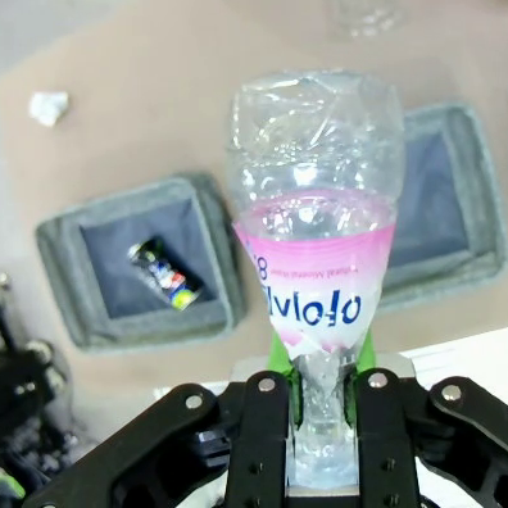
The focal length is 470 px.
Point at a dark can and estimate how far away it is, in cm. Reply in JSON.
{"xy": [166, 280], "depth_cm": 63.5}
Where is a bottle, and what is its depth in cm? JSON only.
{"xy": [317, 136], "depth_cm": 10.4}
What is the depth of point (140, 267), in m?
0.644
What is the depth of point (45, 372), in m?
1.726
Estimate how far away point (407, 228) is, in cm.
60.4
